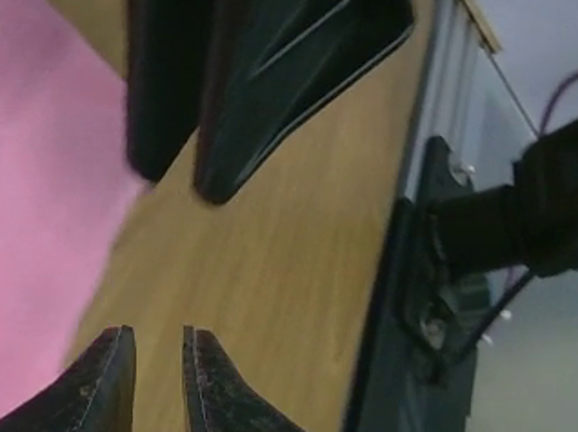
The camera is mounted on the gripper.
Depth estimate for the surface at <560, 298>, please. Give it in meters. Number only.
0.809
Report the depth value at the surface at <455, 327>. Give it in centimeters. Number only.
55.0
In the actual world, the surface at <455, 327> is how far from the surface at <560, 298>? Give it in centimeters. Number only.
30.8
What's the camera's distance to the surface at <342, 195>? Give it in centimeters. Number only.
49.4
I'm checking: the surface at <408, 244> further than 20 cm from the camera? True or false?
true
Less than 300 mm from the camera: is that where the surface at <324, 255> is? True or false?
false
